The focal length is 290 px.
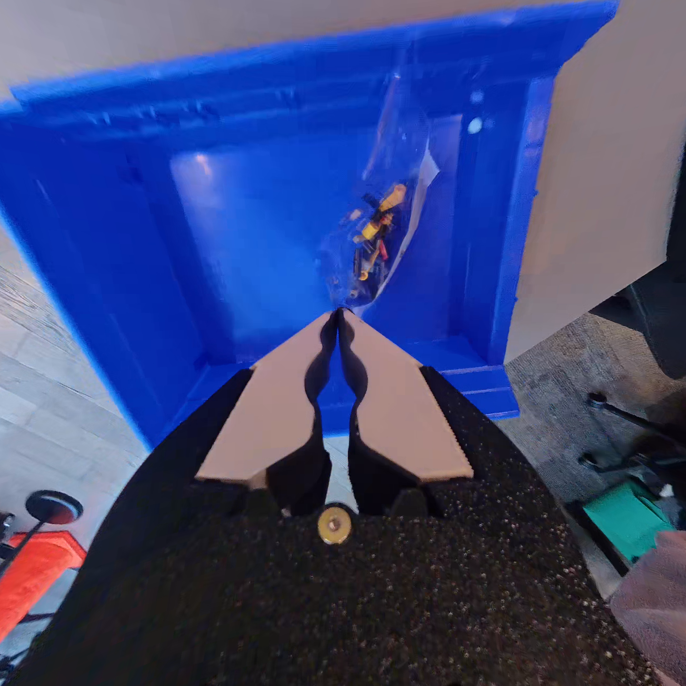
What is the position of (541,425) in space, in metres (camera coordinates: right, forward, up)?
(0.899, 1.304, -0.375)

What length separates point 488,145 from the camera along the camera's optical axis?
207mm

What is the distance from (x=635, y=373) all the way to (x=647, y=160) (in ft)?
4.552

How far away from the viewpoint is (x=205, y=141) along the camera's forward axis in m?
0.199

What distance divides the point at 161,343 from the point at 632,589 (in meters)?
0.472

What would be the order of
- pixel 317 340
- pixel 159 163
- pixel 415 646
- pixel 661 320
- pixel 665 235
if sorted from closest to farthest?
pixel 415 646 < pixel 317 340 < pixel 159 163 < pixel 665 235 < pixel 661 320

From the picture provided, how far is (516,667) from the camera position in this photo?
1.49 inches

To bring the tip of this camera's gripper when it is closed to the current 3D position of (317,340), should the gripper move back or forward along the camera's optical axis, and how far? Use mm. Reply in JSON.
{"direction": "back", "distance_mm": 43}

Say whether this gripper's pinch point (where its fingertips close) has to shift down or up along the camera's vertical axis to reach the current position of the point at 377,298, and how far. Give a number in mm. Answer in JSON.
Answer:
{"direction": "up", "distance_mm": 28}

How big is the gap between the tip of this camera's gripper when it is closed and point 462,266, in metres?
0.160

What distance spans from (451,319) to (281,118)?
0.215 metres

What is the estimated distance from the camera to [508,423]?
129.5 centimetres

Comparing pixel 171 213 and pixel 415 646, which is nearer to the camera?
pixel 415 646

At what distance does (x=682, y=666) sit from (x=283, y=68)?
431mm

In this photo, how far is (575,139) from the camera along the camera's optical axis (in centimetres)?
21.7

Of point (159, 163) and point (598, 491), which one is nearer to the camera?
point (159, 163)

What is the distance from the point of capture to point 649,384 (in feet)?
3.972

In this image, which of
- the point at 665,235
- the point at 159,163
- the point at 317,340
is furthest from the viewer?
the point at 665,235

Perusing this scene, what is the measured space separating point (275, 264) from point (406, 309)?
0.129m

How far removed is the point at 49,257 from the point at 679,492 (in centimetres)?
182.3

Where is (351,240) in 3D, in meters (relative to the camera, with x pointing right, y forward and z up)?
(0.006, 0.218, 0.077)

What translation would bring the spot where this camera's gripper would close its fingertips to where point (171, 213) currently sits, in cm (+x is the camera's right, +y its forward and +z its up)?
(-13.8, 8.0, 9.0)

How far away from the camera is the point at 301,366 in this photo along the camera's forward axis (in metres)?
0.097

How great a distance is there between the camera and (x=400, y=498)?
2.38 inches

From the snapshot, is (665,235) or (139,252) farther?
(665,235)

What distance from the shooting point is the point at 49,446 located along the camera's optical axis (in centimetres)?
125.1

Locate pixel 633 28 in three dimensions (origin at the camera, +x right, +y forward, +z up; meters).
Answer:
(0.190, 0.188, 0.206)
